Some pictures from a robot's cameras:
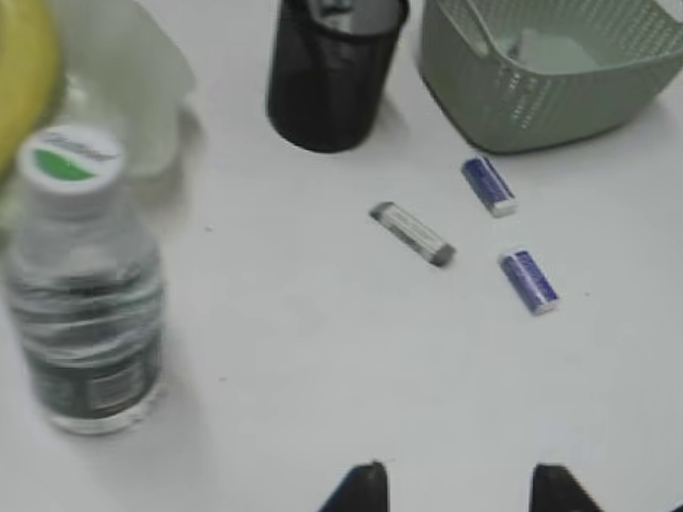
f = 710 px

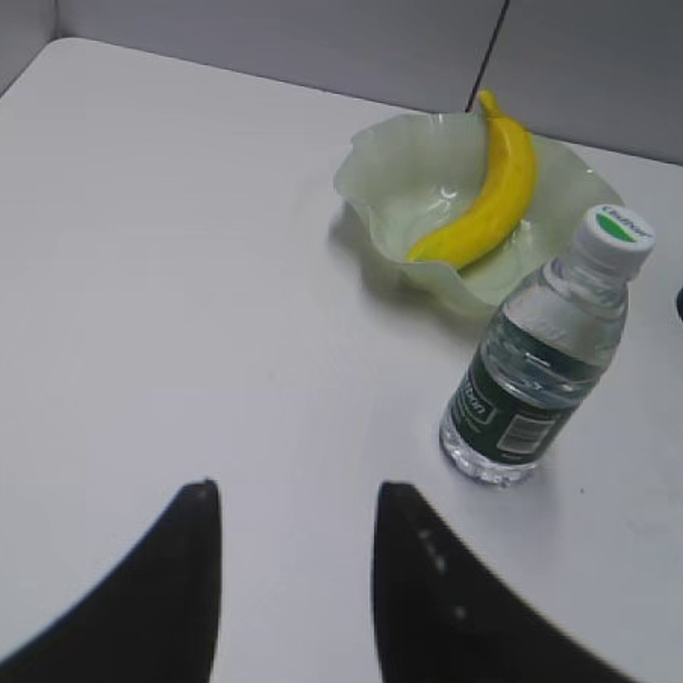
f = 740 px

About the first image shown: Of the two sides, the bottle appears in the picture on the left.
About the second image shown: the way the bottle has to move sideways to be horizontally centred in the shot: left.
